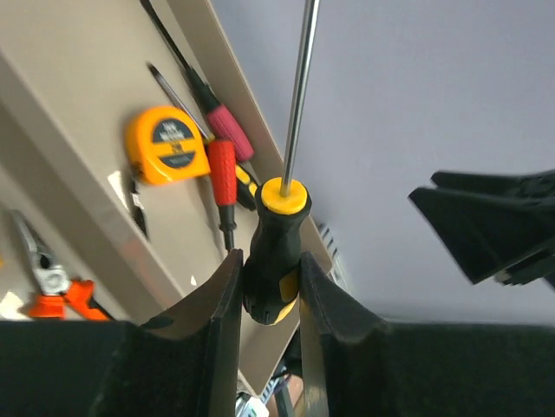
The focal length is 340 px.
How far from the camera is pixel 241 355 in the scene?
318 mm

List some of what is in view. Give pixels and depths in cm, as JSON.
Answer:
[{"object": "black-yellow screwdriver", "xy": [284, 200], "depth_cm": 10.8}, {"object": "tray", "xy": [69, 78], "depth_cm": 22.3}]

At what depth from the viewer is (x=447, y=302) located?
780 millimetres

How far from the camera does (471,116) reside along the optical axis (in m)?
0.55

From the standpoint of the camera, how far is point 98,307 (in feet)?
0.90

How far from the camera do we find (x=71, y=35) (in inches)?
8.89

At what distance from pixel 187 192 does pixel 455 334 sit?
0.27m

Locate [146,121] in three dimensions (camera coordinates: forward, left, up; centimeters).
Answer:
(24.4, 9.8, 6.7)

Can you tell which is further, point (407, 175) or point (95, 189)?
point (407, 175)

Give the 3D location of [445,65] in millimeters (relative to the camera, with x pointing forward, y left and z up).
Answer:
(523, -259, 232)

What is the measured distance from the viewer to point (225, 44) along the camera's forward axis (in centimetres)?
28.6

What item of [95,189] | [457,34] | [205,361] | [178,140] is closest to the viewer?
[205,361]

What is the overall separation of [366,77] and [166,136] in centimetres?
45.0

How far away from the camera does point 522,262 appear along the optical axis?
0.773 ft

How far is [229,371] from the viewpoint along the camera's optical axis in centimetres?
9.2

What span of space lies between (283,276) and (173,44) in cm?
24.6

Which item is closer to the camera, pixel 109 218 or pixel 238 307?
pixel 238 307

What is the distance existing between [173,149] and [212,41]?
10.8 centimetres
